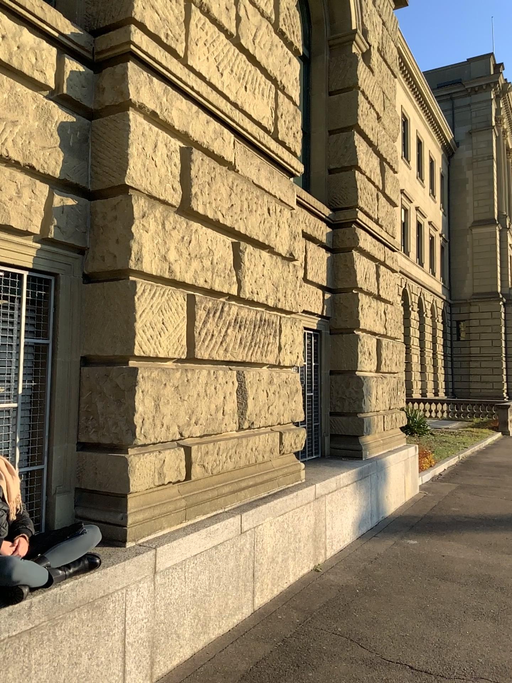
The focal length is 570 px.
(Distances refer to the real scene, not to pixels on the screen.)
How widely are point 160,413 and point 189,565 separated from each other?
929 mm

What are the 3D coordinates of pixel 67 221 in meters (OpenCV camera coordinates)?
(-1.09, -0.65, 3.29)

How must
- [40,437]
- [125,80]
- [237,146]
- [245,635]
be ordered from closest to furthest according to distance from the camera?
[40,437]
[125,80]
[245,635]
[237,146]

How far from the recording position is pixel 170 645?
3230 millimetres

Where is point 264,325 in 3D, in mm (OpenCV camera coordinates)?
(76, -71, 4715)

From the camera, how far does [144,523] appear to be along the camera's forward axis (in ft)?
10.8

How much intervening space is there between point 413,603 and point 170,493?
6.84 ft

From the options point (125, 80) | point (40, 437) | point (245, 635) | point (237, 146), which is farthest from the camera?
point (237, 146)

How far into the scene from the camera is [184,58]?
151 inches

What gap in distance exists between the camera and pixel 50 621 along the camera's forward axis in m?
2.49

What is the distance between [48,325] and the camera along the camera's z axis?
3.28m

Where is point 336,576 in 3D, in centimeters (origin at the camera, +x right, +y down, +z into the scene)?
(68, 203, 476)

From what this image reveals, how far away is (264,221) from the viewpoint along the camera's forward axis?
490 centimetres

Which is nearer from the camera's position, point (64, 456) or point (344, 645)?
point (64, 456)

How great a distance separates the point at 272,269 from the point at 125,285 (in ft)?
6.14

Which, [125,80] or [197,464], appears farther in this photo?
[197,464]

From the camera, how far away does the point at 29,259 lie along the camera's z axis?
3150 mm

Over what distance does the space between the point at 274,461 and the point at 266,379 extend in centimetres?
70

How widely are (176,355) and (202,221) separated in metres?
1.01

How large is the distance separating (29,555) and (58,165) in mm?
2100

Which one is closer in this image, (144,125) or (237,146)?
(144,125)

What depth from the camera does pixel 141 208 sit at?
3369 millimetres

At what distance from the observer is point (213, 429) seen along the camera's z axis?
394 centimetres
